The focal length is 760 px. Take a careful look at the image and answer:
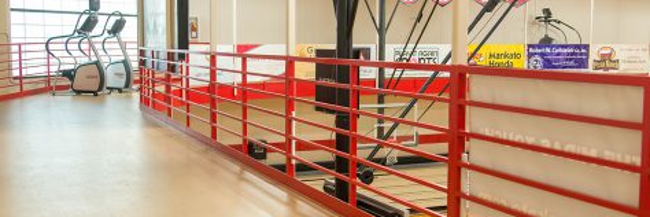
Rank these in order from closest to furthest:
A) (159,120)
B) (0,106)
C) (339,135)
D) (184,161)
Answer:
(339,135), (184,161), (159,120), (0,106)

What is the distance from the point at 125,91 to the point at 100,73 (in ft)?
3.56

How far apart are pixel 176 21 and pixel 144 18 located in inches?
137

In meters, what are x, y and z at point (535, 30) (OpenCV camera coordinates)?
(4.71, -1.73, 17.14)

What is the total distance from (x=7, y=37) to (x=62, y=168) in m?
8.40

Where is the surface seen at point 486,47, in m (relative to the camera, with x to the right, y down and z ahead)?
(3.02, -1.14, 14.32)

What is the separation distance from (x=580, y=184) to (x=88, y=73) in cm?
1252

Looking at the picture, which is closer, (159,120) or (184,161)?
(184,161)

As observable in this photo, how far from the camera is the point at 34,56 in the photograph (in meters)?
15.2

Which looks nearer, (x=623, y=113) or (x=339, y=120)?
(x=623, y=113)

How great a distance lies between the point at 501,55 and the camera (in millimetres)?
14420

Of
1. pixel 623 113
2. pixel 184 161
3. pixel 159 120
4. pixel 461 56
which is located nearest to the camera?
pixel 623 113

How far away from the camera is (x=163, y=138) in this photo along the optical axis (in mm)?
8376

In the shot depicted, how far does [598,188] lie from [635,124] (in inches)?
13.8

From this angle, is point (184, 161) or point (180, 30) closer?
point (184, 161)

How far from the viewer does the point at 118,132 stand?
8850mm

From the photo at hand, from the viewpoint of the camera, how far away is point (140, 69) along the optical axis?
11541mm

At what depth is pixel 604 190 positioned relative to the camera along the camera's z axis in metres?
2.90

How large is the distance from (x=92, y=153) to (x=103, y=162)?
62 centimetres

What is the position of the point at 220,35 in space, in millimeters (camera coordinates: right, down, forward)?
(-2039, -1425, 14611)

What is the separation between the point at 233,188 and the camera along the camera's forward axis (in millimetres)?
5608

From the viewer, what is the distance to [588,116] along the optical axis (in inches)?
115

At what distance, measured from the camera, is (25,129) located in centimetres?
900
